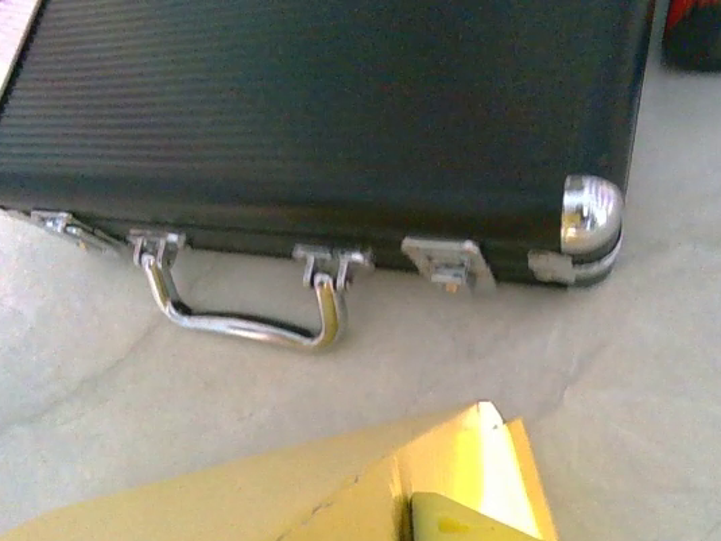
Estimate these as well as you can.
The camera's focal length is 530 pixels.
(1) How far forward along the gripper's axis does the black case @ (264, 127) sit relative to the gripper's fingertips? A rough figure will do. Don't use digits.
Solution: Thirteen centimetres
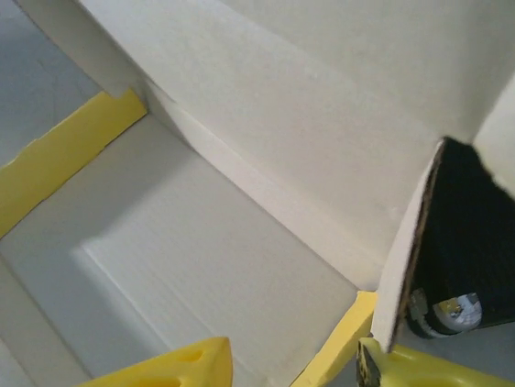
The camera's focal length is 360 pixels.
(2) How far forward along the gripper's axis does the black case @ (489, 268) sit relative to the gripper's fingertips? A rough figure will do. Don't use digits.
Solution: Eight centimetres
